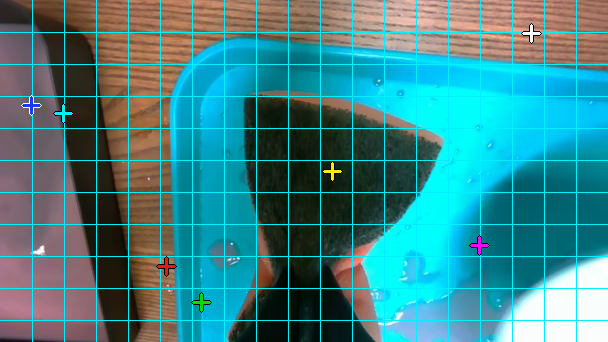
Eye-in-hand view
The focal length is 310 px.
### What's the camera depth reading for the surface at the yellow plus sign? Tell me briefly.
I'd say 0.089 metres.

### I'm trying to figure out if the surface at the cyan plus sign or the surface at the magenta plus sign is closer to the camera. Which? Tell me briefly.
The surface at the cyan plus sign, I think.

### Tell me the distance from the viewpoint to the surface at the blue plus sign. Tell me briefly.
Approximately 0.207 metres.

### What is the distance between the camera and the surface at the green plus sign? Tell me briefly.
Around 0.249 metres.

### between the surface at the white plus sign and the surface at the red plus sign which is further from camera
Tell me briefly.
The surface at the red plus sign sits farther back.

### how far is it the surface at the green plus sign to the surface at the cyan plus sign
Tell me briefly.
Around 0.168 metres, point to point.

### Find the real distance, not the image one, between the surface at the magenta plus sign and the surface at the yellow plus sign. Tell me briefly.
Just about 0.184 metres.

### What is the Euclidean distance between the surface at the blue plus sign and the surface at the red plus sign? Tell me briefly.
About 0.146 metres.

